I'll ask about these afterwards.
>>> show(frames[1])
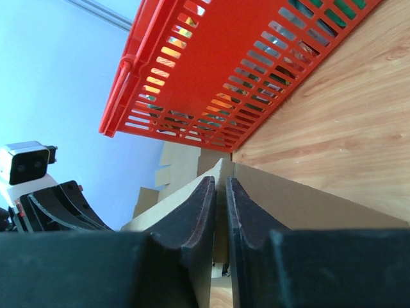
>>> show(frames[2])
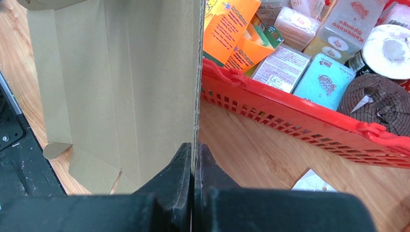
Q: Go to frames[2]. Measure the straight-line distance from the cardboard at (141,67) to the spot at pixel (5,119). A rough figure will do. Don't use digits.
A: forty-two centimetres
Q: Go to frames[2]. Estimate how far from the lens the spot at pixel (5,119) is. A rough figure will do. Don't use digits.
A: fifty-one centimetres
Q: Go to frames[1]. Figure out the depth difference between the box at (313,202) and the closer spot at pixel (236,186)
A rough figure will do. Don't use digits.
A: four centimetres
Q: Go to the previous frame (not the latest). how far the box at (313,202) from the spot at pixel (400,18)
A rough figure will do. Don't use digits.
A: twenty-seven centimetres
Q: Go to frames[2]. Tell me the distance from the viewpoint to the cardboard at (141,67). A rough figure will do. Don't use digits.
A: twenty-nine centimetres
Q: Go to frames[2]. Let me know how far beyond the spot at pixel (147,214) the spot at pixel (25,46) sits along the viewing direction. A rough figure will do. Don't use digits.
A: fifty-three centimetres
